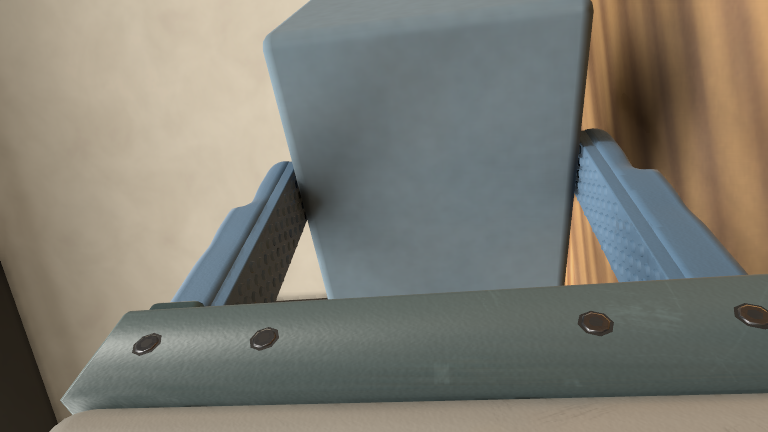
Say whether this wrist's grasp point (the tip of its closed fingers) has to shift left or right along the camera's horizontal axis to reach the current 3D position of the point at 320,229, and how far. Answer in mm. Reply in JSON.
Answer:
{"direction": "left", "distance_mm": 39}

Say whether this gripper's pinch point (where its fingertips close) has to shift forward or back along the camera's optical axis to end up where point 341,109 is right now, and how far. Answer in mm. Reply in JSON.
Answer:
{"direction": "back", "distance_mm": 24}

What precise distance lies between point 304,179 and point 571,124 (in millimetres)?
83

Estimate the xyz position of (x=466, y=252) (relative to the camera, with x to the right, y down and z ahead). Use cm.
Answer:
(2.9, 1.3, 16.3)

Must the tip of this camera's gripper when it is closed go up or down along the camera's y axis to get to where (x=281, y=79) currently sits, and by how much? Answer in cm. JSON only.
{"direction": "up", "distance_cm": 2.4}

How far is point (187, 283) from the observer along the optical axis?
0.112 meters

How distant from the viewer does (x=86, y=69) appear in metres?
2.324

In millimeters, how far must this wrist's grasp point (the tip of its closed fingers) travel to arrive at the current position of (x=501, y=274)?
44

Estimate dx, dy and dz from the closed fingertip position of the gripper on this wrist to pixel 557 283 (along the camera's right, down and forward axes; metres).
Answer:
(0.045, 0.039, 0.006)

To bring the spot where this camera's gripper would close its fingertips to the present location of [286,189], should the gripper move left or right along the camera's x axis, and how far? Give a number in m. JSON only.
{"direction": "left", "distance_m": 0.048}

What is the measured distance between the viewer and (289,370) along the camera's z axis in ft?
0.227

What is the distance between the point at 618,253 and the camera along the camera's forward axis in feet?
0.383

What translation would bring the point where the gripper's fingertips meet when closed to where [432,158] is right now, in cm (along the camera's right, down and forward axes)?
(-0.2, -0.2, -1.8)

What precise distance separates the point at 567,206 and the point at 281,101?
0.095 metres

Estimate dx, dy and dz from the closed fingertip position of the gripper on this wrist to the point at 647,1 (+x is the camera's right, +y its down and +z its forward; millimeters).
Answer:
(77, -61, 5)

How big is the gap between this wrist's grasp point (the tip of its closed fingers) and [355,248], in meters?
0.038

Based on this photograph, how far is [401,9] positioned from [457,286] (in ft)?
0.314

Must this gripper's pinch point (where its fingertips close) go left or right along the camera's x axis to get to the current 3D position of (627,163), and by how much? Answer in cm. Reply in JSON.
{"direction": "right", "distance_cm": 5.0}

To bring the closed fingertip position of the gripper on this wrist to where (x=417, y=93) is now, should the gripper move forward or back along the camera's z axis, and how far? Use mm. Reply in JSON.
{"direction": "back", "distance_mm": 29}

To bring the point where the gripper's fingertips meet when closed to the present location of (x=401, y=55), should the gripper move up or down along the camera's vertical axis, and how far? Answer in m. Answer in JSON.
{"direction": "up", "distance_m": 0.029}
